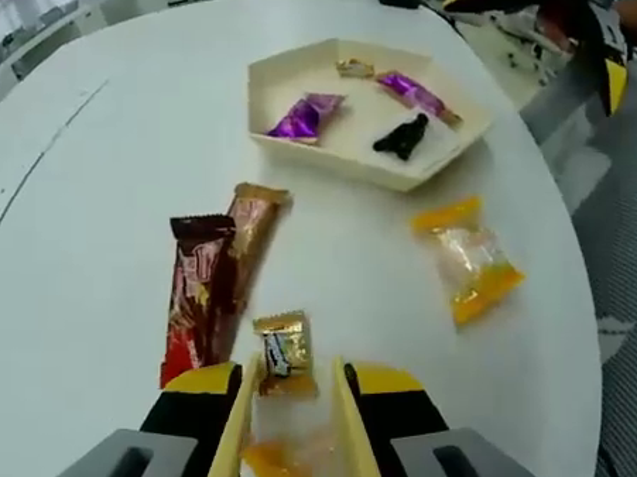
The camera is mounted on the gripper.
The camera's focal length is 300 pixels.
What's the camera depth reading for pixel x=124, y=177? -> 21.2 cm
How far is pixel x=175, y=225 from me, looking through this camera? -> 14.7 cm
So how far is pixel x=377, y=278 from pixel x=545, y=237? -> 14.9 cm
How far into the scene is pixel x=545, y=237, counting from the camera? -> 18.6 cm
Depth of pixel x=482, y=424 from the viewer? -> 12.2 cm
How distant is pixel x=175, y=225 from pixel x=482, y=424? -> 20.2 cm
